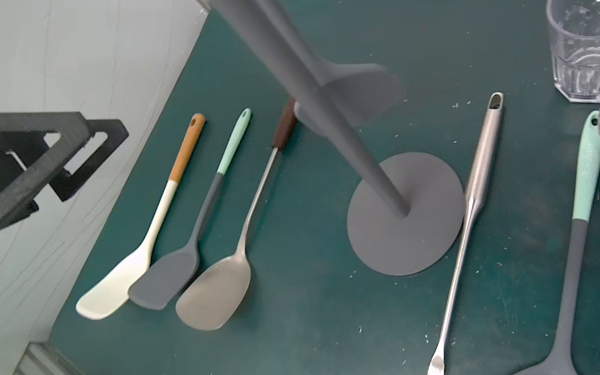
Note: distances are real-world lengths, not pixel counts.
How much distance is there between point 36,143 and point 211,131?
424 millimetres

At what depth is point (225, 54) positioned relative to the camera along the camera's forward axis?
2.483 ft

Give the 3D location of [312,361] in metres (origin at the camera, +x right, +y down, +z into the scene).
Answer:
(0.016, 0.179, 0.367)

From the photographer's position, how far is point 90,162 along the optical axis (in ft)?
0.945

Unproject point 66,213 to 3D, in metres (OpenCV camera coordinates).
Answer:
(-0.410, 0.051, 0.719)

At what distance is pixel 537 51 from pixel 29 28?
2.479 ft

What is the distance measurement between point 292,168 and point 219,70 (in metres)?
0.328

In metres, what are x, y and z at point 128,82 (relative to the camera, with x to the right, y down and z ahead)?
(-0.320, -0.184, 0.775)

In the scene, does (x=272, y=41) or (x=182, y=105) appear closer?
(x=272, y=41)

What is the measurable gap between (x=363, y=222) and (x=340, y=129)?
0.548 ft

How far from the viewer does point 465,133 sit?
1.236ft

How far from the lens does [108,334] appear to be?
23.31 inches

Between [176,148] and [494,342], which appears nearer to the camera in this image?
[494,342]

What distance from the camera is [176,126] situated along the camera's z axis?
74.6 cm

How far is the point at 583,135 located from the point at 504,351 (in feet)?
0.683

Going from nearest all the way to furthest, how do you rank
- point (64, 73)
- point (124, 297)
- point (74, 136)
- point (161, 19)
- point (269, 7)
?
point (269, 7) < point (74, 136) < point (124, 297) < point (64, 73) < point (161, 19)

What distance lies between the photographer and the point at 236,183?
572 mm

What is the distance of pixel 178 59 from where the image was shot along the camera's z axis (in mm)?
839

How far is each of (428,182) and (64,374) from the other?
62.9 centimetres

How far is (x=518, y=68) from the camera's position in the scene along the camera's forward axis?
0.373m

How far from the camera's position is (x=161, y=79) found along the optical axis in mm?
818

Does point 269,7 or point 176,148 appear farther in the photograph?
point 176,148

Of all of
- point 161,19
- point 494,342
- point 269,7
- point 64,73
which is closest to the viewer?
point 269,7
